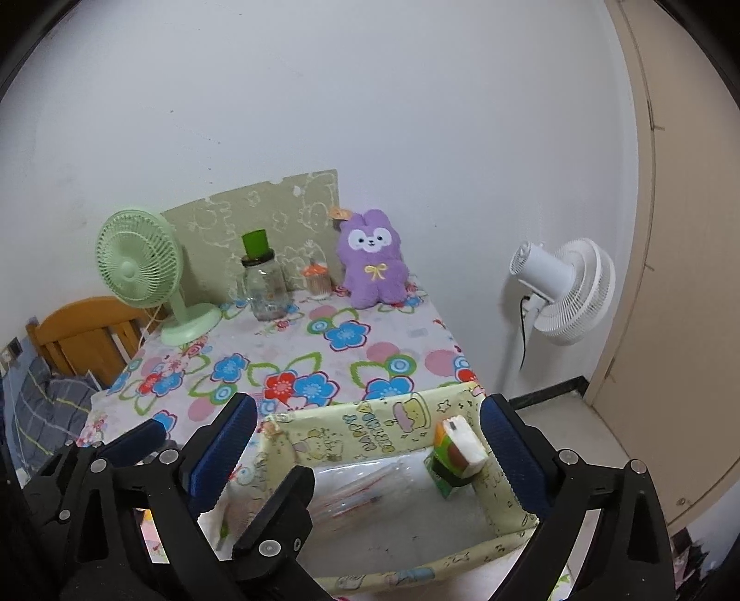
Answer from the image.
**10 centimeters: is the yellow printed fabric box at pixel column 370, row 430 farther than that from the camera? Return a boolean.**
true

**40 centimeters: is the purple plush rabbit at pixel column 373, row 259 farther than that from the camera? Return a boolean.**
true

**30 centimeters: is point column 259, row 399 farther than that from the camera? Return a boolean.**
true

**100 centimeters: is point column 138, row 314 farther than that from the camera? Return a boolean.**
false

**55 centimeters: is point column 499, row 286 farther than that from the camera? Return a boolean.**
true

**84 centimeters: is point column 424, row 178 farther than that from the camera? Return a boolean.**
false

